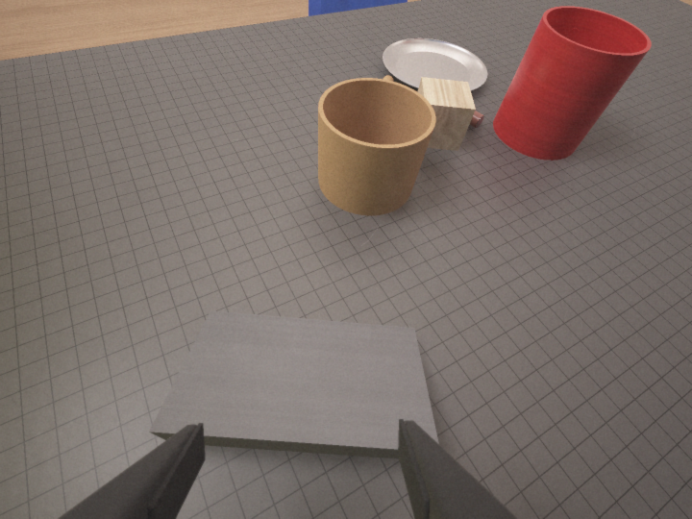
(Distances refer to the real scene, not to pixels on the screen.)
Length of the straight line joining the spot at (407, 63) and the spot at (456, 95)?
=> 5.9 inches
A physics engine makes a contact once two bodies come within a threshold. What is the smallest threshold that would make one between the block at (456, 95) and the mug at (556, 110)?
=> 1.8 inches
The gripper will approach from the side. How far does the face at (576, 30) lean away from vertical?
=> 0°
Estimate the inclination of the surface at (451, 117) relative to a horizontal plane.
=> 90°
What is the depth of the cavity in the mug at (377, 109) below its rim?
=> 2.6 inches
